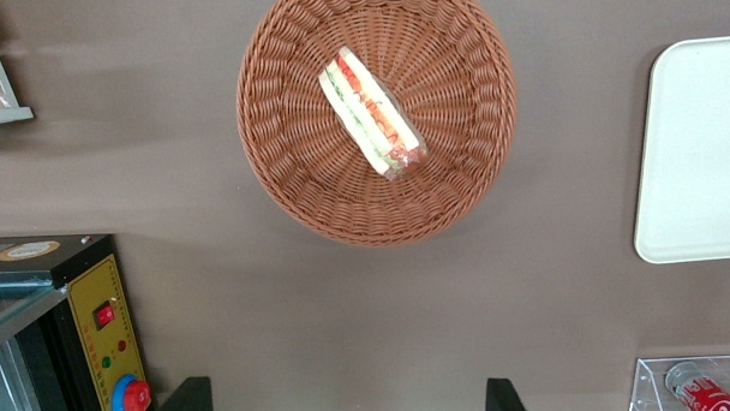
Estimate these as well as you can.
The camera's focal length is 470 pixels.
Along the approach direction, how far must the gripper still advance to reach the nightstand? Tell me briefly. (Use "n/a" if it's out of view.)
n/a
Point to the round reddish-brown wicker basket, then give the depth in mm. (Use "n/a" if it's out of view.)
288,177, 534mm
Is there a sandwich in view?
yes
